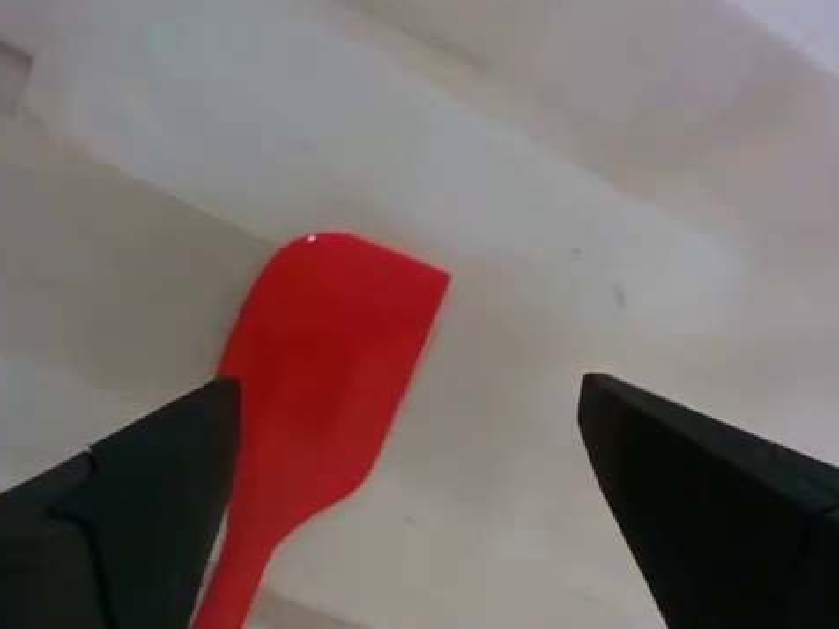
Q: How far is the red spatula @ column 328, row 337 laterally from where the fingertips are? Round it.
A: left 2 cm
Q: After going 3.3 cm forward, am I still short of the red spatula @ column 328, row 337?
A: no
